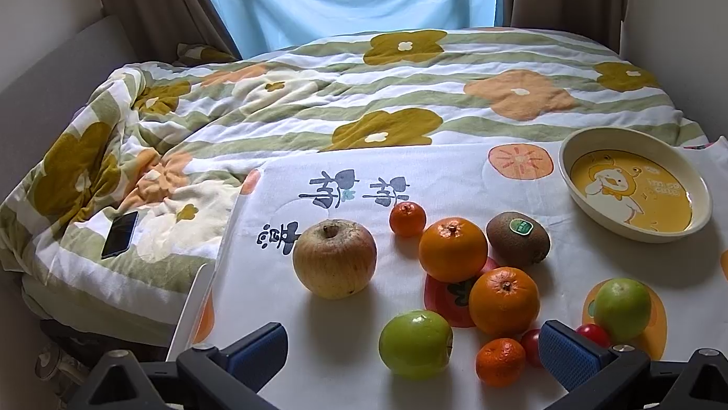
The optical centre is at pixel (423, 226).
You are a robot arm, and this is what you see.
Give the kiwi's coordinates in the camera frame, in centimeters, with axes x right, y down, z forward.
(9.7, 0.2, 34.4)
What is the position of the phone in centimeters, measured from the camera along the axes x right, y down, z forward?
(-65.1, 1.5, 68.6)
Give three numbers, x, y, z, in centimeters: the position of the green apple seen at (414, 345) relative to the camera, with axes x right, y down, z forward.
(0.2, 7.8, 27.3)
